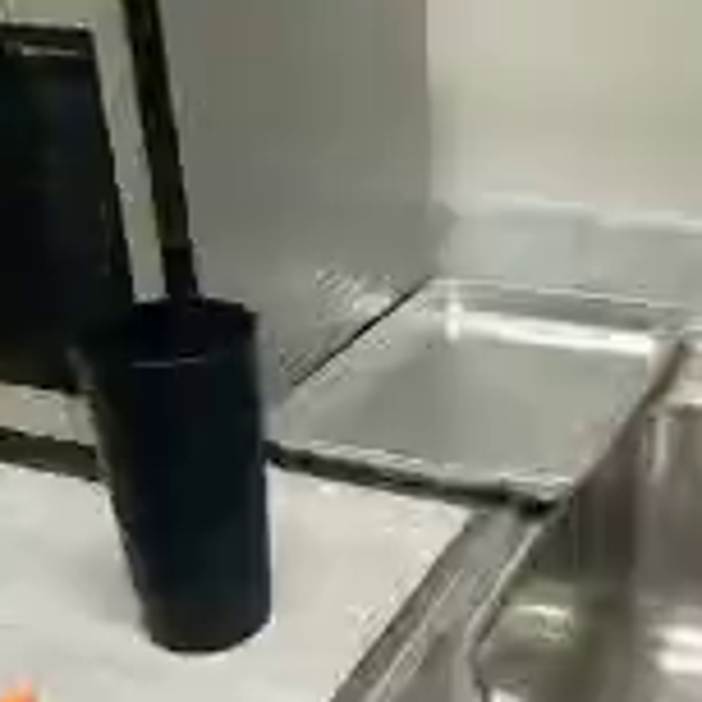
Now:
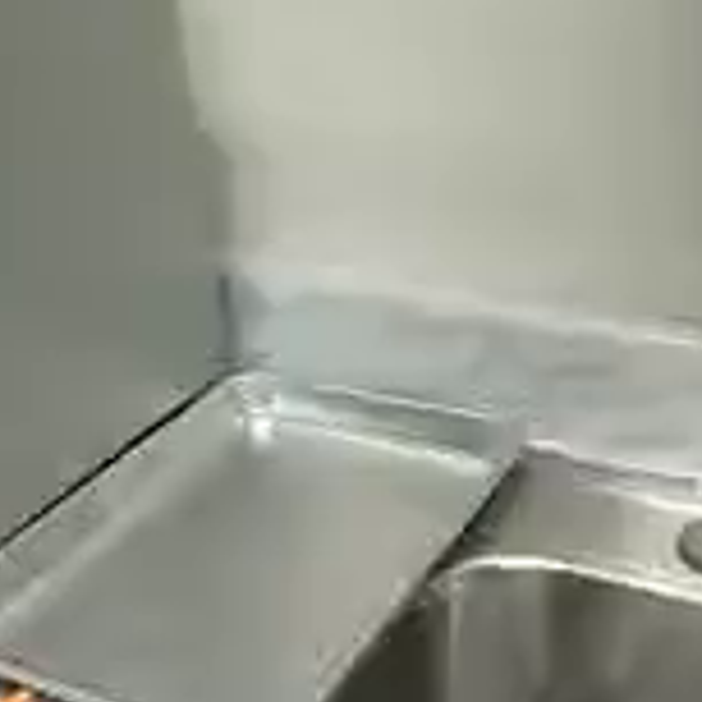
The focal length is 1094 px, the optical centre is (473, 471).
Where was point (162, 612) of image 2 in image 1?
[436, 428]
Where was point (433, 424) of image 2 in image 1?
[614, 309]
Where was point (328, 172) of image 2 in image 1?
[520, 112]
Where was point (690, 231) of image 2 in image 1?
out of view
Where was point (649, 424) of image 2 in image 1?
out of view
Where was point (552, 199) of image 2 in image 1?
out of view
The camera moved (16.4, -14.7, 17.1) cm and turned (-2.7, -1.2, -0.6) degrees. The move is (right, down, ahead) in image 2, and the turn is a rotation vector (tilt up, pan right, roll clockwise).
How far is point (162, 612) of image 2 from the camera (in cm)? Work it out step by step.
Match in image 1: (436, 428)
Lens distortion: small
With the camera's turn undone = (436, 428) rotated by (2.7, 1.2, 0.6) degrees = (460, 376)
Disparity in x = 460 - 162 = 298 px
Pixels from centre = 460 - 473 = -13 px
Depth = (focal length * move right - pixels from centre * move ahead) / disparity = (1094 * 16.4 - (-13) * 17.1) / 298 = (17941.6 - (-222.3)) / 298 = 18163.9 / 298 = 61.0 cm
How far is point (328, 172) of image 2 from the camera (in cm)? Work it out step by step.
Match in image 1: (520, 112)
Lens distortion: small
With the camera's turn undone = (520, 112) rotated by (2.7, 1.2, 0.6) degrees = (548, 54)
Disparity in x = 548 - 328 = 220 px
Pixels from centre = 548 - 473 = 75 px
Depth = (focal length * move right - pixels from centre * move ahead) / disparity = (1094 * 16.4 - 75 * 17.1) / 220 = (17941.6 - 1282.5) / 220 = 16659.1 / 220 = 75.7 cm
